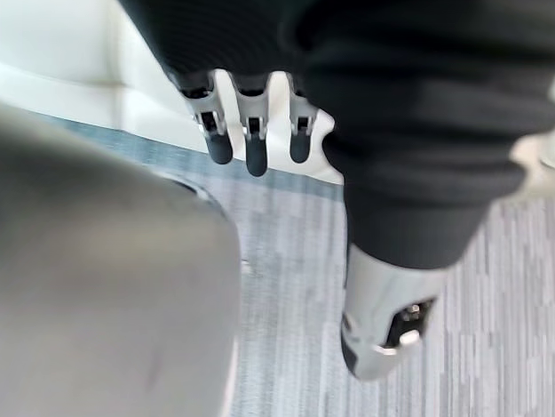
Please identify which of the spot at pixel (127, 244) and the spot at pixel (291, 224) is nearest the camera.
the spot at pixel (127, 244)
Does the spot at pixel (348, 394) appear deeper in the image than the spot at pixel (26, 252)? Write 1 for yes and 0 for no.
1
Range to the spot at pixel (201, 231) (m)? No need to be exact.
about 0.11 meters
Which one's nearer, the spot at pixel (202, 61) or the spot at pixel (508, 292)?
the spot at pixel (202, 61)
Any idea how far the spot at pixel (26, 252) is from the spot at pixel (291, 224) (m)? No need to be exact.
about 0.66 meters
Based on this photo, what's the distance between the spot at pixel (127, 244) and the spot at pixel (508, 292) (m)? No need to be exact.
about 1.56 meters
